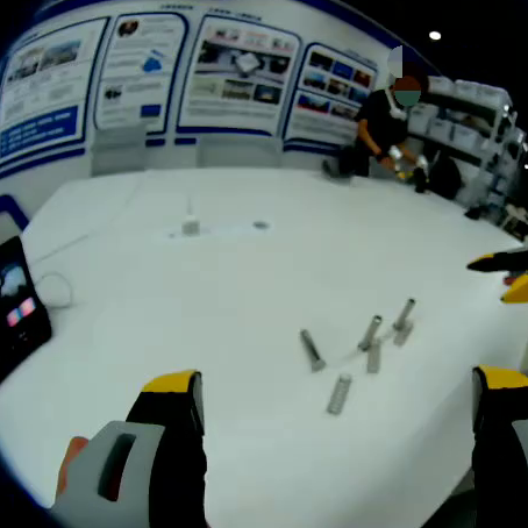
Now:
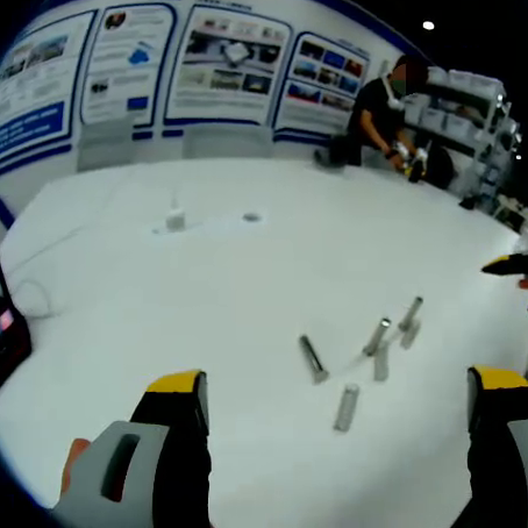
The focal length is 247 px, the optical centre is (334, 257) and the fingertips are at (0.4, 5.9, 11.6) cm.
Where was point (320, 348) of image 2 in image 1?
[318, 341]
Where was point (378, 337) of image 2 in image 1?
[371, 334]
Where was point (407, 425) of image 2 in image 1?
[396, 413]
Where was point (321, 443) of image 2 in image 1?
[316, 427]
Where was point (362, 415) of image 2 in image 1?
[354, 401]
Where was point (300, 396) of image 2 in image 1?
[297, 383]
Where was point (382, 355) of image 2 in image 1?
[375, 351]
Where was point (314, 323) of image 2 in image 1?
[314, 320]
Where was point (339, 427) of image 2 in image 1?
[331, 410]
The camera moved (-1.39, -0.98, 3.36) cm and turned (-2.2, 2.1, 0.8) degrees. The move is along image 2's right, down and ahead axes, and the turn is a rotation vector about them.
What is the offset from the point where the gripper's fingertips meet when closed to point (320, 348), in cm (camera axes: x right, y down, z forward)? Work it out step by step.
In image 1: (318, 341)
Lens distortion: small
With the camera's turn undone = (318, 341) rotated by (2.2, -2.1, -0.8) degrees = (310, 331)
Disparity in y = 331 - 348 = -17 px
Pixels from centre = 331 - 257 = 74 px
Depth = (focal length × move down - pixels from centre × move ahead) / disparity = (247 × (-0.98) - 74 × 3.36) / (-17) = (-242.06 - 248.64) / (-17) = -490.7 / (-17) = 28.9 cm
Right of the camera ≈ -1.6 cm
Down from the camera ≈ 11.1 cm
Offset = (right, down, depth) - fingertips = (-1.6, 11.1, 28.9) - (0.4, 5.9, 11.6) = (-2.0, 5.2, 17.3) cm
Between the fingers? no
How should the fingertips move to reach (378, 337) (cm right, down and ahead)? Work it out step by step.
In image 1: (371, 334)
Lens distortion: small
With the camera's turn undone = (371, 334) rotated by (2.2, -2.1, -0.8) degrees = (362, 323)
Disparity in x = 362 - 378 = -16 px
Pixels from centre = 362 - 334 = 28 px
Depth = (focal length × move right - pixels from centre × move ahead) / disparity = (247 × (-1.39) - 28 × 3.36) / (-16) = (-343.33 - 94.08) / (-16) = -437.41 / (-16) = 27.3 cm
Right of the camera ≈ 5.2 cm
Down from the camera ≈ 9.3 cm
Offset = (right, down, depth) - fingertips = (5.2, 9.3, 27.3) - (0.4, 5.9, 11.6) = (4.8, 3.4, 15.7) cm
Between the fingers? no
